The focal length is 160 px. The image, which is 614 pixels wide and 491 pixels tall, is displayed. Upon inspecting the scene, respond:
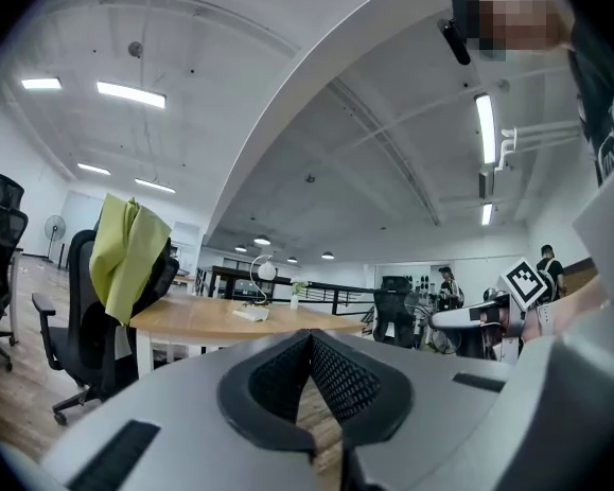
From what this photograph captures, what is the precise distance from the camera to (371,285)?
6282 millimetres

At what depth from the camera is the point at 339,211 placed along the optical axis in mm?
4997

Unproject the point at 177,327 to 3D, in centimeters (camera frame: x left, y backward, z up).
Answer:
(45.1, -43.0, -28.4)

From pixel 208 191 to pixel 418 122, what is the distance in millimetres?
5848

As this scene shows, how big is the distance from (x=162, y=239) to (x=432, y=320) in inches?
37.13

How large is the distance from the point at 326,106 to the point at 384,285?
2.74m

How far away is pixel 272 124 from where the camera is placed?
115.1 cm

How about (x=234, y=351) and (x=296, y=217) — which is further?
(x=296, y=217)

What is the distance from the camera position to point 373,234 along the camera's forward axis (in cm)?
604.4

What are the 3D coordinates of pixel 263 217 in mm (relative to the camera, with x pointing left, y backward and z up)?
(1598, -5726, 1019)

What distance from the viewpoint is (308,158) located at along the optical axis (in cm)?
315.7

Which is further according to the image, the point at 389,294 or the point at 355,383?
the point at 389,294

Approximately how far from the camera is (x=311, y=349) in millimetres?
95

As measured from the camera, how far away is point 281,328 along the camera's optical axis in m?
0.69

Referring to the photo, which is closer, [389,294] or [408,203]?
[389,294]

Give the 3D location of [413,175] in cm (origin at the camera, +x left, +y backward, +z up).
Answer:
(-222.0, -285.4, 147.5)

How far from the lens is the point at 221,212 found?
3.16 m

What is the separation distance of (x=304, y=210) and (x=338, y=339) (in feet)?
16.94

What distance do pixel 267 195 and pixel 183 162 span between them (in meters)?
2.58

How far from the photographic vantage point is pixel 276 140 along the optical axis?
274.6 cm

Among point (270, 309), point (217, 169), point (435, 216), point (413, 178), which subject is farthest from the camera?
point (435, 216)

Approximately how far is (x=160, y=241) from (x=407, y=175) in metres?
4.05

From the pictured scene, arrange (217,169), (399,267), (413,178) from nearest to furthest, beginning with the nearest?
1. (413,178)
2. (217,169)
3. (399,267)
